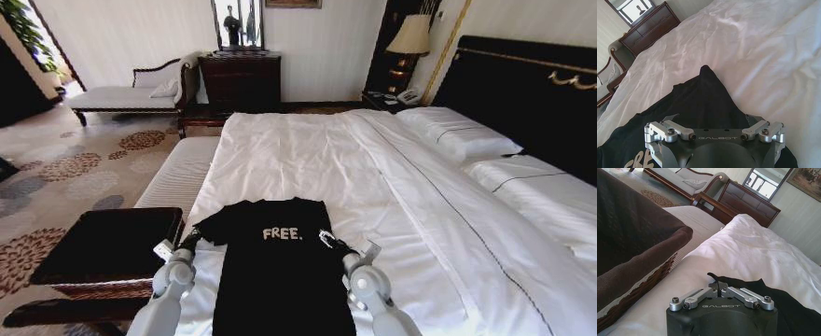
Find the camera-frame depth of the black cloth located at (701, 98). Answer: 0.350 m.
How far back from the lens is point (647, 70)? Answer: 0.795 m.
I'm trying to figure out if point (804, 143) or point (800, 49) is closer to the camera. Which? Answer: Point (804, 143).
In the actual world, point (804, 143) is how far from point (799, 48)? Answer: 0.198 m.
